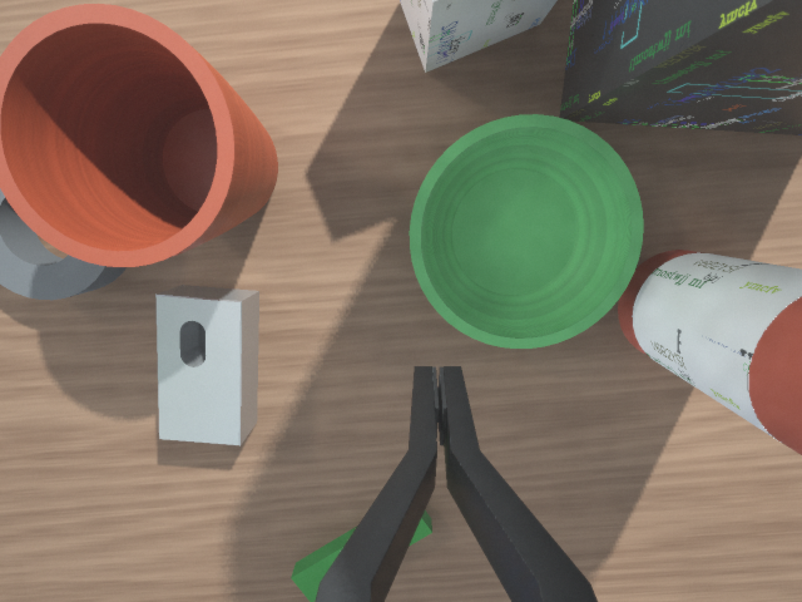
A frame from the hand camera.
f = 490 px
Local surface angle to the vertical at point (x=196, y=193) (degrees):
90
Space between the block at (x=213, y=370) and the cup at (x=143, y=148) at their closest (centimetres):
2.5
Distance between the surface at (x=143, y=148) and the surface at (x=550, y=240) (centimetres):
16.8
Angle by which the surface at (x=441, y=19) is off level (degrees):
90
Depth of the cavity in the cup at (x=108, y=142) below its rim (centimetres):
7.2
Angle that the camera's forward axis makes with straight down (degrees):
11
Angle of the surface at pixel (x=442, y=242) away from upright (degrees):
43
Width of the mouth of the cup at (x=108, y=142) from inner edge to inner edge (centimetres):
5.9
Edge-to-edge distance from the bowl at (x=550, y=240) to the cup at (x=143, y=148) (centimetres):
5.5
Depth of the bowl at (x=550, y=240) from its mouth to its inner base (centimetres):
2.1
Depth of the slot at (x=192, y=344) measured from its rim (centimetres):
1.8
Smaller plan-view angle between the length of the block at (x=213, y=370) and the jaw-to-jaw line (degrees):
86
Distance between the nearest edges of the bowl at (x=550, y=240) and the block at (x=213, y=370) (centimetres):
7.0
